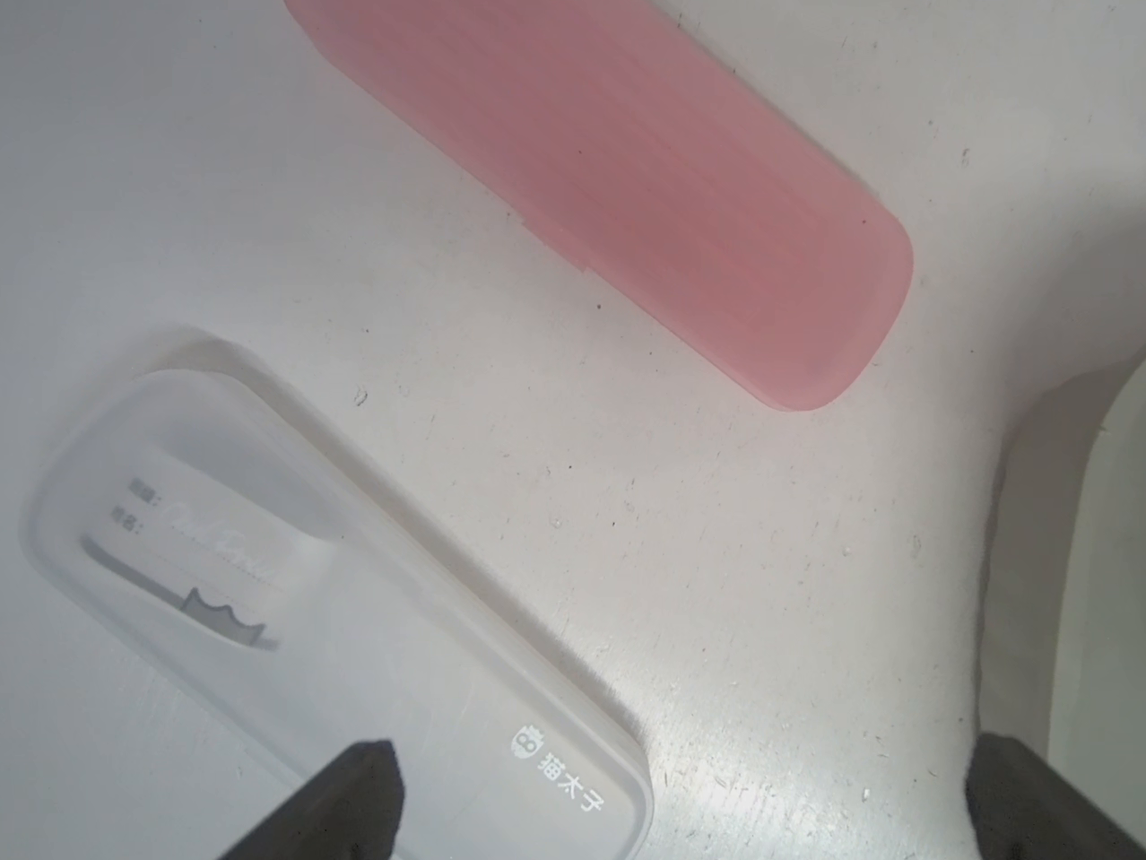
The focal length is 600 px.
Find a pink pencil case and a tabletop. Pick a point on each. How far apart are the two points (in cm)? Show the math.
Pink pencil case: pixel (600, 116), depth ≈ 22.1 cm
Tabletop: pixel (673, 536), depth ≈ 22.4 cm
Difference in the image plane ≈ 14.8 cm
Depth difference = 22.4 - 22.1 = 0.3 cm
Total distance = √(difference in the image plane² + depth difference²) = √(14.8² + 0.3²) = 14.8 cm
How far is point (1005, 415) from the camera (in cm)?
24.1
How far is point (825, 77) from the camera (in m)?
0.233
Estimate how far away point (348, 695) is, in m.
0.214
